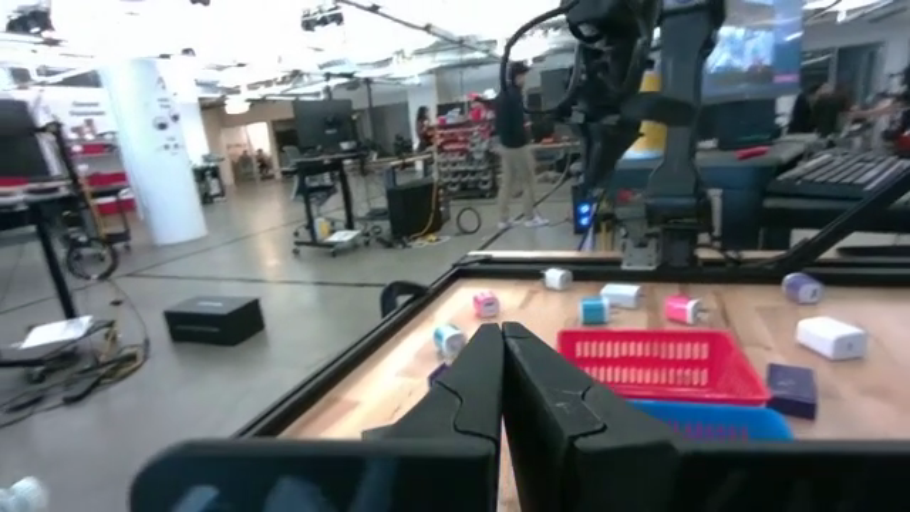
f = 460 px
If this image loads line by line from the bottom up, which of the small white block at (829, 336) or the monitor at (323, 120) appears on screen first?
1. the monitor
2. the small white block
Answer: 2.
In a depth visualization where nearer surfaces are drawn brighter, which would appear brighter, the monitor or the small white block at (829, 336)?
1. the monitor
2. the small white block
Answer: 2.
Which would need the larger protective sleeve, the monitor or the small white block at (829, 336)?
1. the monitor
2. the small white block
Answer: 1.
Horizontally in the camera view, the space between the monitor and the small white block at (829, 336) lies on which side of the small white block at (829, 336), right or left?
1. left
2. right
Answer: 1.
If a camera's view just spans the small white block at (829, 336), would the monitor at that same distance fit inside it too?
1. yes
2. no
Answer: 2.
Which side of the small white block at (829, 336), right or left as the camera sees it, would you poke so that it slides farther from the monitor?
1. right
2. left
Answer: 2.
